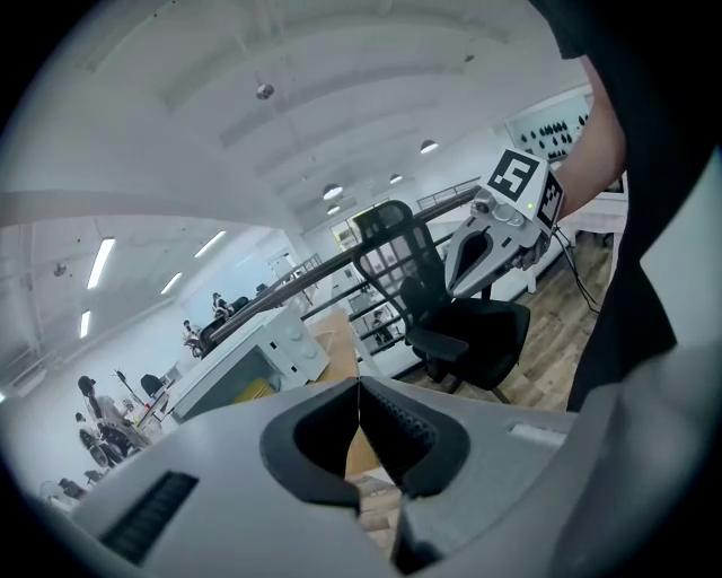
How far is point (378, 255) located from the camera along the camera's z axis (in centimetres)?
82.0

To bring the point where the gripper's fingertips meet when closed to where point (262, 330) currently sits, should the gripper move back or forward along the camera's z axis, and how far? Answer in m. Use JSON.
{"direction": "forward", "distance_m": 0.326}

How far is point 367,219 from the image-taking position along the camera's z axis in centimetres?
80.2

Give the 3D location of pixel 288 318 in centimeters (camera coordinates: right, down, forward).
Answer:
(-21.5, 8.9, 47.6)

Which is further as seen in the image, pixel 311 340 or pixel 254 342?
pixel 311 340

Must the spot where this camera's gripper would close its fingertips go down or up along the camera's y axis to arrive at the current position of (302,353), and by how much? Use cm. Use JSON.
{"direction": "down", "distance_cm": 14.6}

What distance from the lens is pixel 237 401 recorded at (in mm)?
390

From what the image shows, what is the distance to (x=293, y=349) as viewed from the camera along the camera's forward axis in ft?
1.545

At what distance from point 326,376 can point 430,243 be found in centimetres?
85.5

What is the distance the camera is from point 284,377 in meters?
0.476

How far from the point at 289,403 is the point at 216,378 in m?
0.446

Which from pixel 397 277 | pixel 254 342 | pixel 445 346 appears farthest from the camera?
pixel 397 277

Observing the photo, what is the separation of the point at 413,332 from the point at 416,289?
29.3cm

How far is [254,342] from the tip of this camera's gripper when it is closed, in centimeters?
43.8

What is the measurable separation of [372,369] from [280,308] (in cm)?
82.2

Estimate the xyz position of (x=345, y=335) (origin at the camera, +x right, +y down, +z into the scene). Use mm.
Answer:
(-64, 197, 697)

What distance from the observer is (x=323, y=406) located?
65 millimetres

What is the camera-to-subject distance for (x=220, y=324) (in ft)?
4.014

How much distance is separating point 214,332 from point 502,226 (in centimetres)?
159.1

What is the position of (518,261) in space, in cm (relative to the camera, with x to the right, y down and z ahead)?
(20.2, -3.5, 17.1)

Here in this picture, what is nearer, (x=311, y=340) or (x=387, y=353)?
(x=311, y=340)

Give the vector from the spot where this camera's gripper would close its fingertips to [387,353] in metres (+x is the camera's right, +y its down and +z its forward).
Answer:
(0.211, 0.485, 1.240)

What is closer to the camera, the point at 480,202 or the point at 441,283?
the point at 480,202

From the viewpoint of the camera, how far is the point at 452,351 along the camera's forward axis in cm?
47.2

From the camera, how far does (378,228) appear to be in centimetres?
81.9

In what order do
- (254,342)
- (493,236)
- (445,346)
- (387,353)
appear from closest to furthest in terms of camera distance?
(493,236) < (254,342) < (445,346) < (387,353)

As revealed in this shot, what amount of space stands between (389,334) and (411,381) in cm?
38.7
